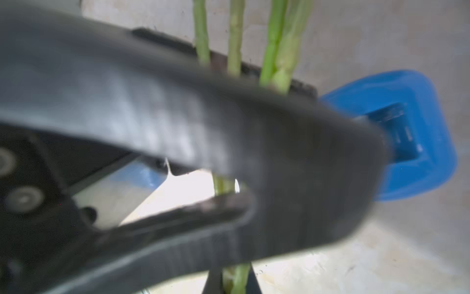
To bring the fingertips to the dispenser located at (x=419, y=143), the gripper must move 8 cm right, 6 cm up and 0 cm back.
From the end effector fingertips to the stems located at (x=236, y=277) it is 3 cm.
